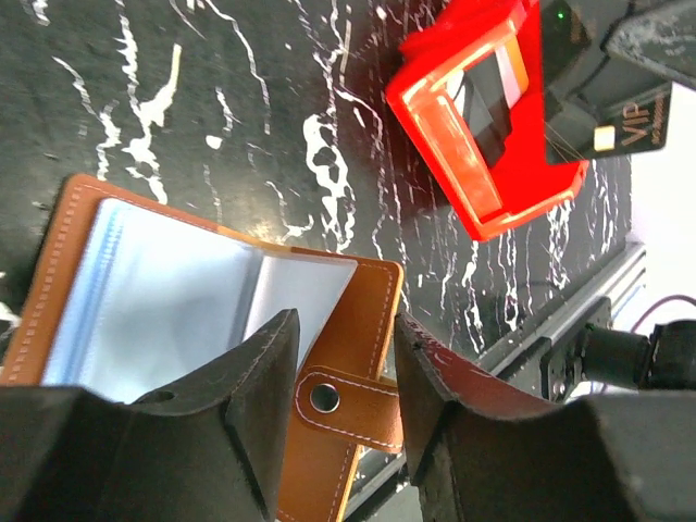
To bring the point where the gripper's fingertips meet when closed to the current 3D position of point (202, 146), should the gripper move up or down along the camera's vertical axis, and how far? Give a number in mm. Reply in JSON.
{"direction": "up", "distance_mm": 70}

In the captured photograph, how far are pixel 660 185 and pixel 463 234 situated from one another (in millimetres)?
519

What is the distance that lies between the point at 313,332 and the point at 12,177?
113mm

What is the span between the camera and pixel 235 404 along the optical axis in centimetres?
6.9

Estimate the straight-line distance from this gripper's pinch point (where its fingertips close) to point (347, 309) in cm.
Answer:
1.0

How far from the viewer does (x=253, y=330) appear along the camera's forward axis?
192mm

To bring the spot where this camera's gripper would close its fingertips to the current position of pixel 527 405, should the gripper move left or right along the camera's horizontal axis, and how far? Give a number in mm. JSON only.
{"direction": "right", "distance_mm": 31}

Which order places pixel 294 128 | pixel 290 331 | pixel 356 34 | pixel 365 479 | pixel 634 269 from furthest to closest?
pixel 634 269 > pixel 365 479 > pixel 356 34 > pixel 294 128 > pixel 290 331

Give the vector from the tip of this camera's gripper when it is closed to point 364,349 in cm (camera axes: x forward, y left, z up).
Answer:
(0.3, -0.7, -1.1)

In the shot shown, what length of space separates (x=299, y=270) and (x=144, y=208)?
0.066m

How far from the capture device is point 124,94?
158 mm

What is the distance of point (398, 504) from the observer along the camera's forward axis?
0.285 meters

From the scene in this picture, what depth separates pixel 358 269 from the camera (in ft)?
0.535

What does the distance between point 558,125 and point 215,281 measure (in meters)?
0.183

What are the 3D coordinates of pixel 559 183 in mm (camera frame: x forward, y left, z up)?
(267, -133, 52)

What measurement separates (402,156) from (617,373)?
0.361m

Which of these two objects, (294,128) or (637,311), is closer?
(294,128)

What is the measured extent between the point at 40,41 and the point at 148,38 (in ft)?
0.118

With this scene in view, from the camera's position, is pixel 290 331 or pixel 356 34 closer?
pixel 290 331

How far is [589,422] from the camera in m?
0.033

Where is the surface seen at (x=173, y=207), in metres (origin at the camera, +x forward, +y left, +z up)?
(0.173, 0.072, 0.024)

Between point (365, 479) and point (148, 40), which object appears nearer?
point (148, 40)

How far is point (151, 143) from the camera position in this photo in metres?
0.166

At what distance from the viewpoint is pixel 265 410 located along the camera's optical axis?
3.58 inches

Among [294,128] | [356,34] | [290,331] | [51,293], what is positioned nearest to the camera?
[290,331]

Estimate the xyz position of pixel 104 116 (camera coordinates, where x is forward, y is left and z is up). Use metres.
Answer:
(0.154, 0.090, 0.054)

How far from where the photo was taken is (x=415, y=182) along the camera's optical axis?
0.278 meters
